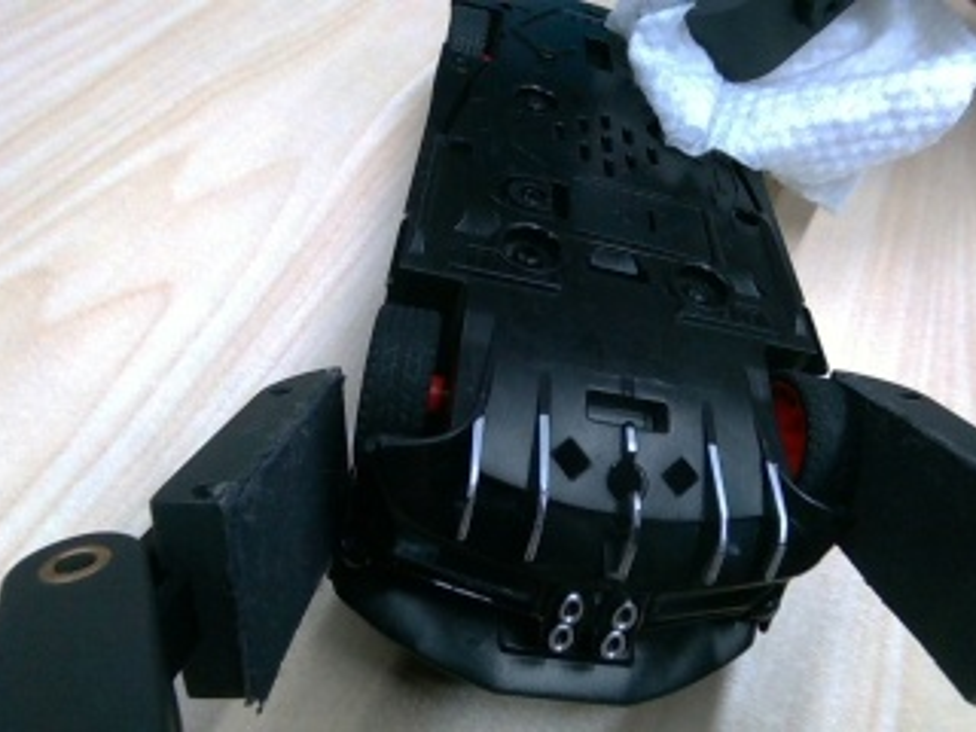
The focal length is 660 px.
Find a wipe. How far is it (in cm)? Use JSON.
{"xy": [864, 99], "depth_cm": 12.2}
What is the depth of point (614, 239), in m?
0.094
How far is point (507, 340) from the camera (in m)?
0.080
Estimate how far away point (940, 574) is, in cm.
7.1
